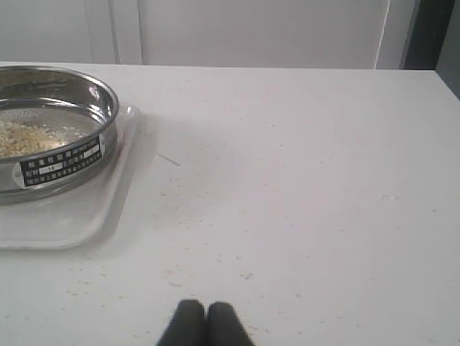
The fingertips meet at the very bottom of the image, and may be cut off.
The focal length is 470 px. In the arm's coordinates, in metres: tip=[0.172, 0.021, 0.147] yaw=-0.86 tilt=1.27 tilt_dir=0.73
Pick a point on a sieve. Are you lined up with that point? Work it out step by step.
Sieve: pixel (6, 173)
Where the gripper would land if lowered vertically: below the picture
Gap right in the picture ~ -0.169 m
Gap up in the picture ~ 0.256 m
Picture right, in the arm's axes = (cos(yaw), sin(yaw)) = (cos(-0.86), sin(-0.86)) = (0.652, -0.758)
Picture up, in the arm's axes = (-sin(yaw), cos(yaw)) = (0.758, 0.652)
Move = gap right * picture right + gap up * picture up = -0.169 * (0.652, -0.758) + 0.256 * (0.758, 0.652) = (0.084, 0.295) m
New position = tip + move = (0.172, 0.021) + (0.084, 0.295) = (0.256, 0.316) m
Length of the move = sqrt(0.084**2 + 0.295**2) = 0.307 m
Lined up (within 0.02 m)? 0.307 >= 0.02, so no
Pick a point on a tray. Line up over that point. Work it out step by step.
Tray: pixel (15, 226)
Where the gripper would land if lowered vertically: below the picture
Gap right in the picture ~ -0.167 m
Gap up in the picture ~ 0.236 m
Picture right, in the arm's axes = (cos(yaw), sin(yaw)) = (cos(-0.86), sin(-0.86)) = (0.652, -0.758)
Picture up, in the arm's axes = (-sin(yaw), cos(yaw)) = (0.758, 0.652)
Move = gap right * picture right + gap up * picture up = -0.167 * (0.652, -0.758) + 0.236 * (0.758, 0.652) = (0.070, 0.280) m
New position = tip + move = (0.172, 0.021) + (0.070, 0.280) = (0.242, 0.301) m
Length of the move = sqrt(0.070**2 + 0.280**2) = 0.289 m
Lined up before moving (within 0.02 m)? 0.289 >= 0.02, so no
